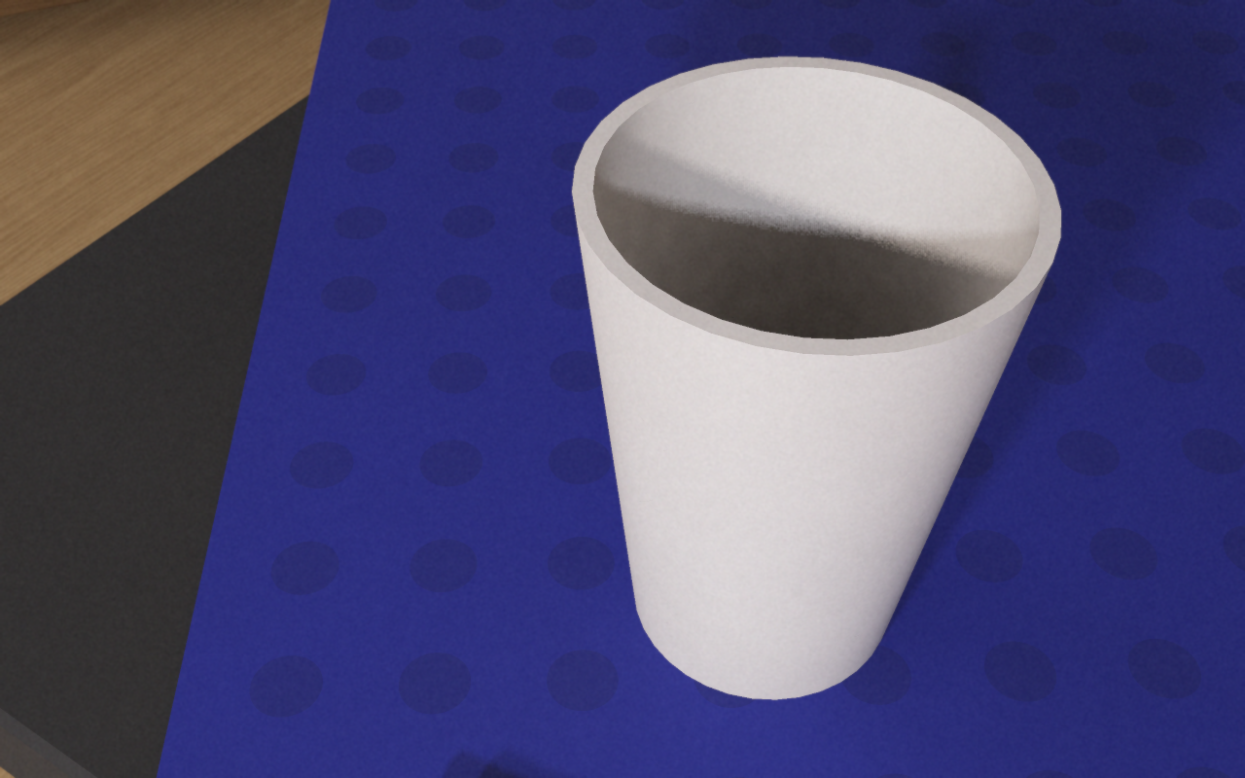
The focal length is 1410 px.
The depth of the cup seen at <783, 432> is 19.3 cm.
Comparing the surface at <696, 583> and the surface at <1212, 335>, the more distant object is the surface at <1212, 335>.
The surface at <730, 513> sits 21.1 cm from the camera.
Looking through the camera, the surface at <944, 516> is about 28.5 cm away.
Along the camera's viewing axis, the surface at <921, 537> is 23.1 cm out.
